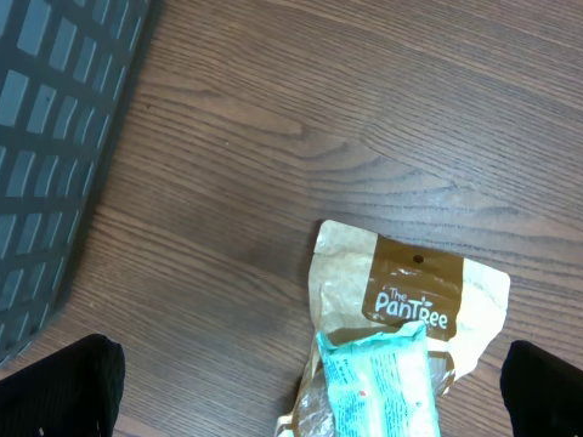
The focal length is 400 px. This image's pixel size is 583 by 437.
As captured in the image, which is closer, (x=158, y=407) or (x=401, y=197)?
(x=401, y=197)

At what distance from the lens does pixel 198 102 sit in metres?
0.33

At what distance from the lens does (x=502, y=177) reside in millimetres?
308

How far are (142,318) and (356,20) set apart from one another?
30.2 cm

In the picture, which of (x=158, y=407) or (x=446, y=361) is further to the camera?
(x=158, y=407)

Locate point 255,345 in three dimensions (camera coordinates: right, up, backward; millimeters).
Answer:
(-29, -105, -328)

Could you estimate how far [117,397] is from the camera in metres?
0.10

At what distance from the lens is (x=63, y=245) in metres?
0.29

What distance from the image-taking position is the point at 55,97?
21.2 cm

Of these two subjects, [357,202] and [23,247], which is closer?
[23,247]

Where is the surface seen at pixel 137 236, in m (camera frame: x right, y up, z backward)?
(-0.128, -0.015, -0.333)

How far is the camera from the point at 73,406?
8.3 centimetres

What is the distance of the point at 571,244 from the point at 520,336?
0.09m

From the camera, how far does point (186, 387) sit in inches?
13.13

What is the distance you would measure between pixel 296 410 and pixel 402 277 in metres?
0.13

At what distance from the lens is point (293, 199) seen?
32.2 centimetres

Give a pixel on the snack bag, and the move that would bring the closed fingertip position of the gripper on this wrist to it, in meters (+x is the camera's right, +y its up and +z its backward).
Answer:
[411,302], offset (0.082, -0.026, -0.182)

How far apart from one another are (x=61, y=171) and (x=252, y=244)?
14.4 centimetres
